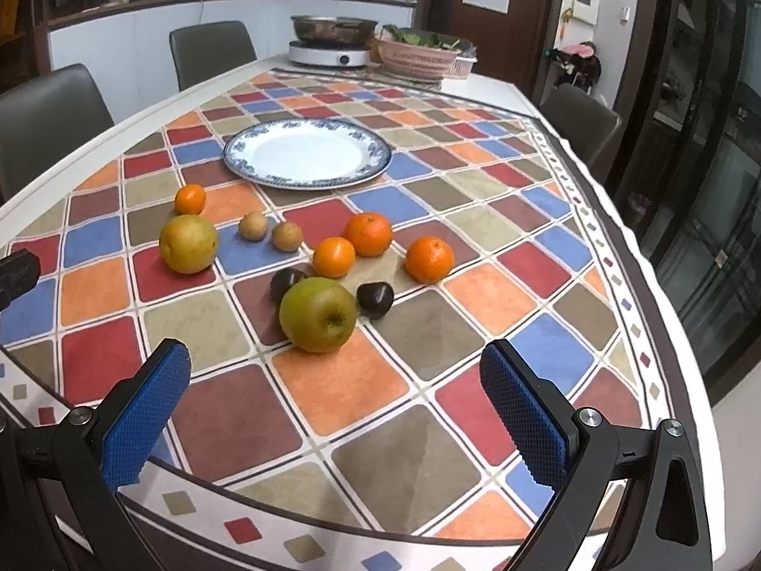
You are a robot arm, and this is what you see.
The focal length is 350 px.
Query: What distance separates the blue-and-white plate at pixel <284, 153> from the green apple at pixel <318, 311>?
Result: approx 0.296 metres
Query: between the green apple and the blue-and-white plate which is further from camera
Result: The blue-and-white plate, I'd say.
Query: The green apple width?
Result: That'd be about 0.049 metres.
